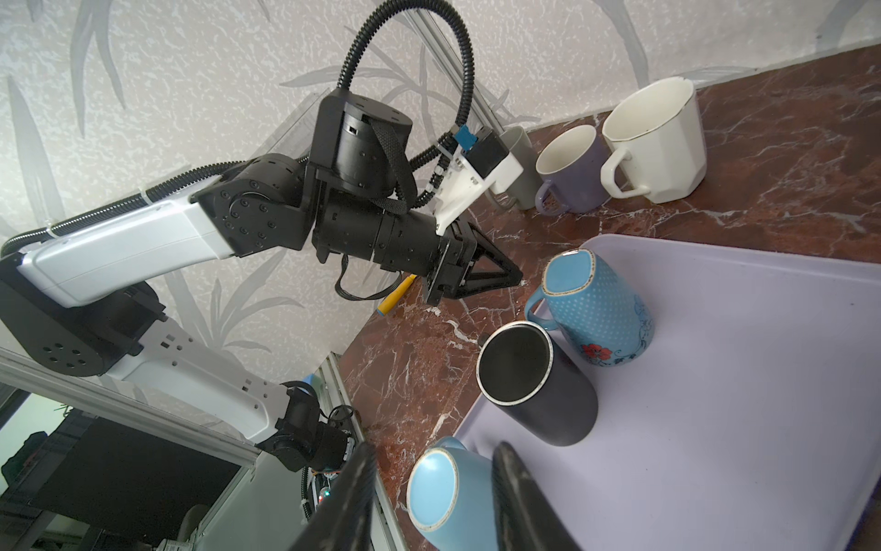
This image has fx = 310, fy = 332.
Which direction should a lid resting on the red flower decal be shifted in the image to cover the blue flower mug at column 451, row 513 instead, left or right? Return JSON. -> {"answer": "left"}
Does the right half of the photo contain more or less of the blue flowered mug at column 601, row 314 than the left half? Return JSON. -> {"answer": "more"}
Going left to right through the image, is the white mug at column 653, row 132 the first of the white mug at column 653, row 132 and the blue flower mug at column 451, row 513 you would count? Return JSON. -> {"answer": "no"}
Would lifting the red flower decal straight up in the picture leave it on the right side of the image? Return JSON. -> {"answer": "yes"}
